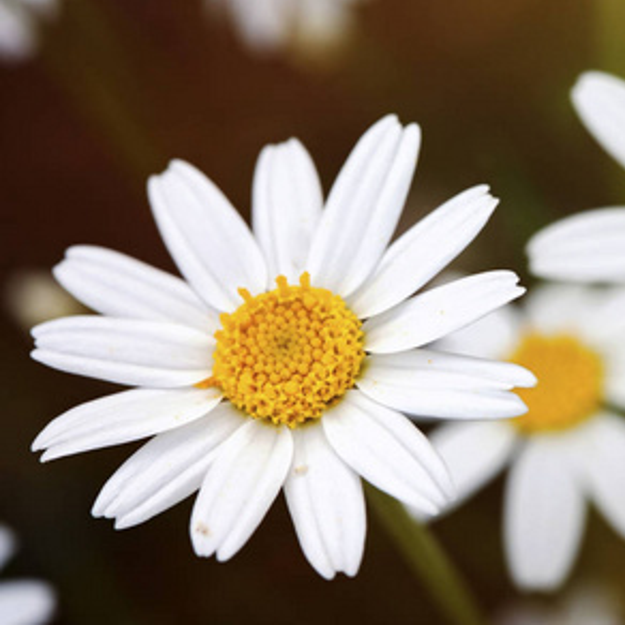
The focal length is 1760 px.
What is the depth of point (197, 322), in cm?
13.2
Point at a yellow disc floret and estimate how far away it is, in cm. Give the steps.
Position in the image: (287, 354)
Edge pixels: (206, 384), (360, 322)
Size in the image = √((360 − 206)² + (384 − 322)²) = 166 px
Real size ≈ 1.2 cm
Distance = focal length × real size ÷ size in the image = 1760 × 1.2 ÷ 166 = 12.7 cm
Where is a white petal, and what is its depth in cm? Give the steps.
Position in the image: (123, 420)
Edge pixels: (33, 444), (219, 394)
Size in the image = √((219 − 33)² + (444 − 394)²) = 193 px
Real size ≈ 1.4 cm
Distance = focal length × real size ÷ size in the image = 1760 × 1.4 ÷ 193 = 12.8 cm
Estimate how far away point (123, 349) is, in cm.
12.7
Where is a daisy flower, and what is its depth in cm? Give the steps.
Position in the image: (281, 352)
Edge pixels: (46, 459), (512, 275)
Size in the image = √((512 − 46)² + (459 − 275)²) = 501 px
Real size ≈ 3.6 cm
Distance = focal length × real size ÷ size in the image = 1760 × 3.6 ÷ 501 = 12.6 cm
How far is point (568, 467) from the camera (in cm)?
16.4
